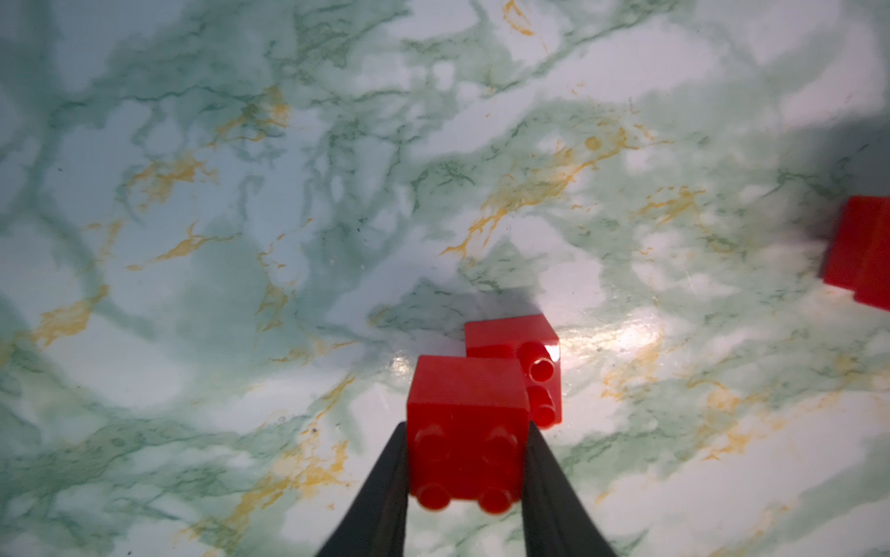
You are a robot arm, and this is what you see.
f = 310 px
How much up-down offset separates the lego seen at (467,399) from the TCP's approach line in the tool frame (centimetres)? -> 1.9 up
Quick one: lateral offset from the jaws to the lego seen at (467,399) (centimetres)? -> 0.2 right
